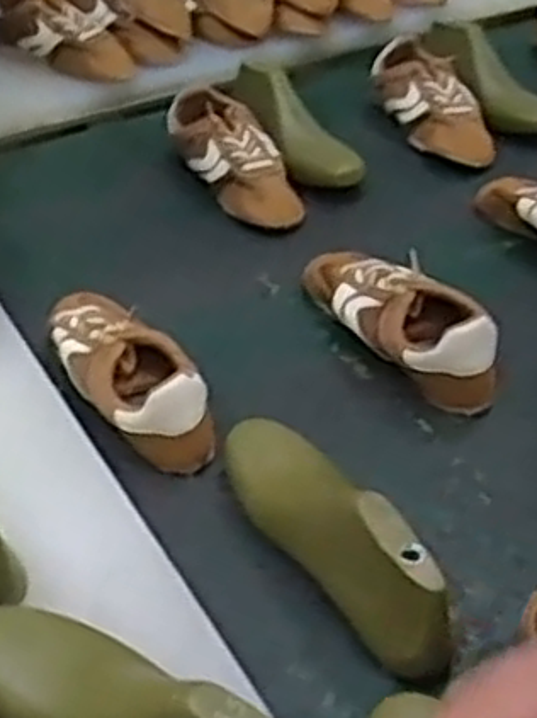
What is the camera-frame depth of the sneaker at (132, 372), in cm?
85.6
